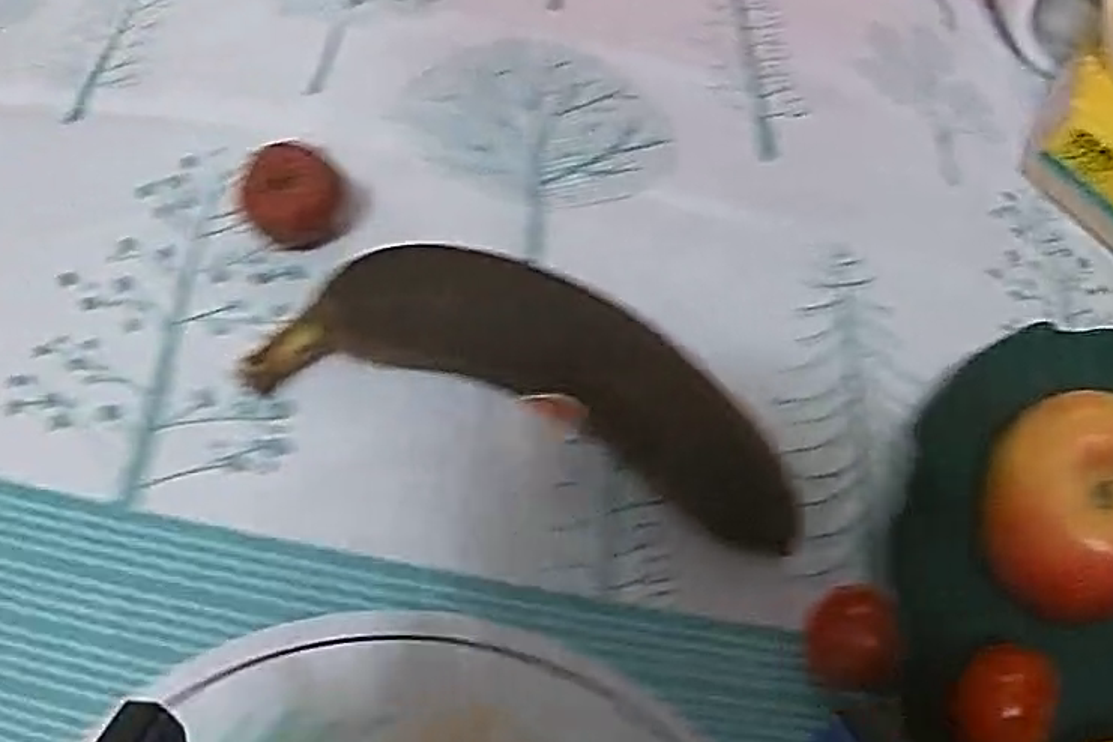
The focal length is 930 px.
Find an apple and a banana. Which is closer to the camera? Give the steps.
Apple: pixel (1080, 517), depth ≈ 21.5 cm
Banana: pixel (421, 307), depth ≈ 23.7 cm
Compare the depths: 21.5 < 23.7
Answer: apple
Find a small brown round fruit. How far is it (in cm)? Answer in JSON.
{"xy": [287, 185], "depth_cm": 24.8}
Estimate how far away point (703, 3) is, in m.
0.361
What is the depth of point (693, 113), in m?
0.325
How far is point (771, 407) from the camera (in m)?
0.272
